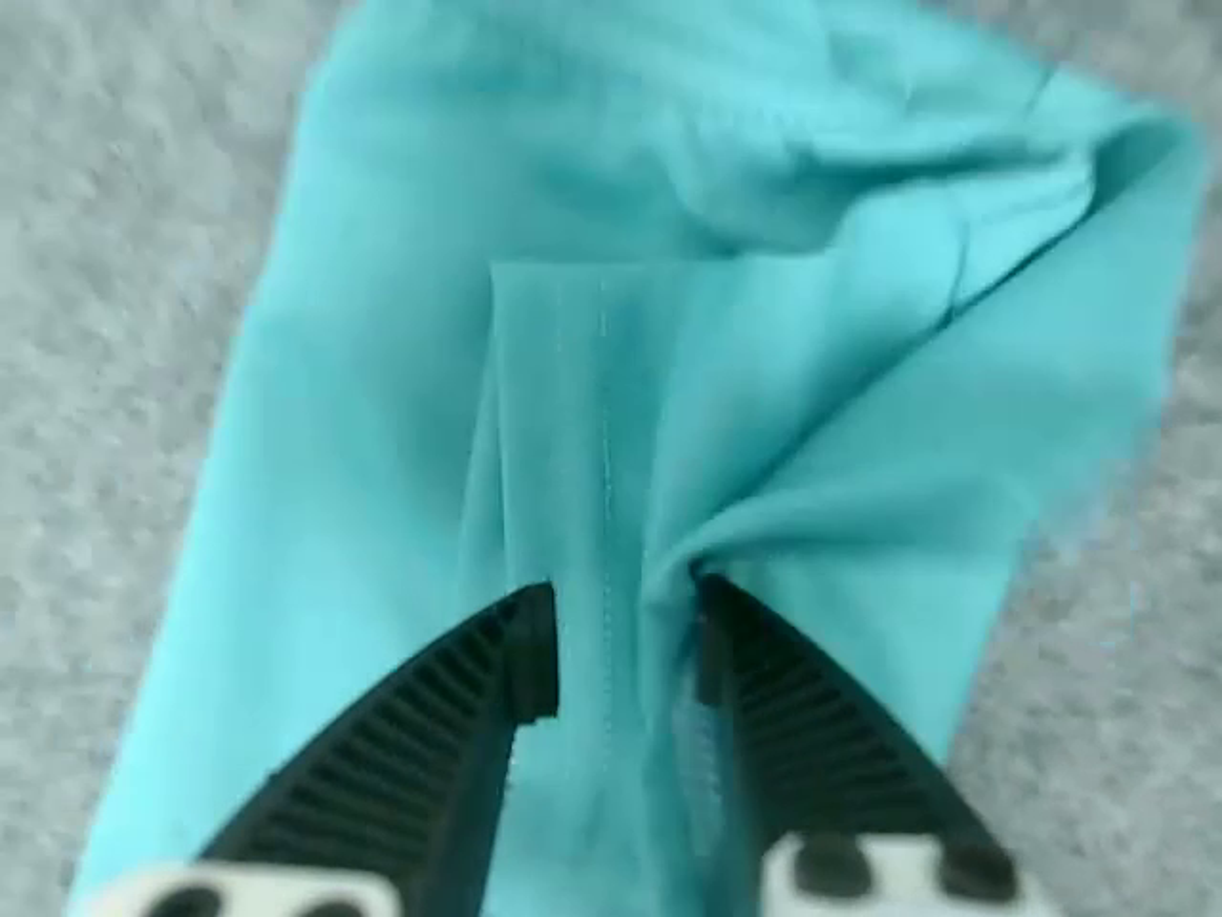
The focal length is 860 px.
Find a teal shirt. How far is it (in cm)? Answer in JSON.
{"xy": [841, 497], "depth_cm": 12.8}
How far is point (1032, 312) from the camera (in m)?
0.12
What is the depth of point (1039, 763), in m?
0.14
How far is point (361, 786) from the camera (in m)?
0.09
